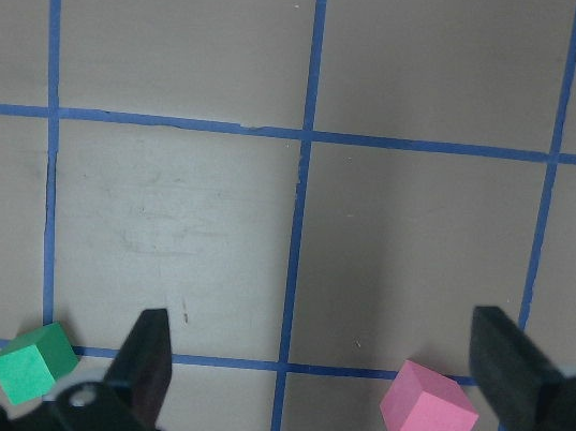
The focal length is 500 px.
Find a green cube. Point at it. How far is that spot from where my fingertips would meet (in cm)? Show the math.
Where the fingertips would meet: at (319, 319), depth ≈ 15.9 cm
Green cube: at (37, 357), depth ≈ 45.1 cm
Forward = object depth − fingertip depth = 45.1 − 15.9 = 29.2 cm
Right of the fingertips ≈ -23.3 cm
Down from the fingertips ≈ 10.6 cm
Total distance = √(forward² + right² + down²) = √(29.2² + (-23.3)² + 10.6²) = 38.8 cm
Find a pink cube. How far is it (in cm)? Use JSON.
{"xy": [430, 416], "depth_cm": 46.3}
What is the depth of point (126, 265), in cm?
48.7
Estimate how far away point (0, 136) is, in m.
0.463
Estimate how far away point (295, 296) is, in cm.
49.7
